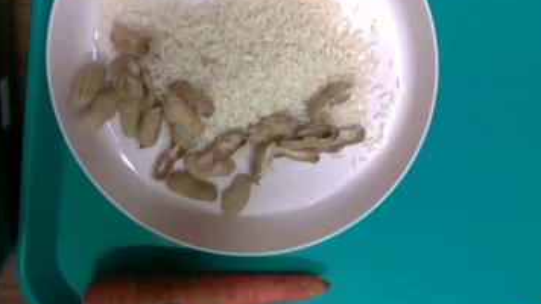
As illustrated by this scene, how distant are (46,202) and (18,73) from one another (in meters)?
0.065

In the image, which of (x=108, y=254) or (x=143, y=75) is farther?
(x=108, y=254)

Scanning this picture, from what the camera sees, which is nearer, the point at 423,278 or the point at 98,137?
the point at 98,137

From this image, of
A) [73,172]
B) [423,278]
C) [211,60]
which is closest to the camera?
[211,60]

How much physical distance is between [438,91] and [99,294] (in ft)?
0.688

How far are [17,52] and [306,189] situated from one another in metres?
0.158

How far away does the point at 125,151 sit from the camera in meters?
0.264

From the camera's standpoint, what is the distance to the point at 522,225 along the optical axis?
11.31 inches

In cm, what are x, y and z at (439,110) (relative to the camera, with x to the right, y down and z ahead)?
(9.6, -2.4, 27.0)

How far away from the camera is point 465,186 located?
280 millimetres

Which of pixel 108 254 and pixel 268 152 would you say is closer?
pixel 268 152

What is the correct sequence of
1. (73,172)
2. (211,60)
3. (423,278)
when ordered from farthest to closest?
(423,278) > (73,172) > (211,60)

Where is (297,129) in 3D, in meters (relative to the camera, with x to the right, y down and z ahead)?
(0.014, -0.011, 0.256)

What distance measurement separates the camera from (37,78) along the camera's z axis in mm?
248

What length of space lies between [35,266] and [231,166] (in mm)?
112

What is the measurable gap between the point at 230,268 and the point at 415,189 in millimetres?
115

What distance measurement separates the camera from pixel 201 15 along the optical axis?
0.246 m

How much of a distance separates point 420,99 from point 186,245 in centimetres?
14.3

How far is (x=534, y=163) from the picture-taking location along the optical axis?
0.911ft

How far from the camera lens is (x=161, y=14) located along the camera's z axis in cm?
24.7

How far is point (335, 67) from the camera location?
252mm

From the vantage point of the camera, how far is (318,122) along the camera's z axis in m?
0.257

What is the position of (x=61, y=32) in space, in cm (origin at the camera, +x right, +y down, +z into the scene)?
(-9.3, -5.4, 24.0)
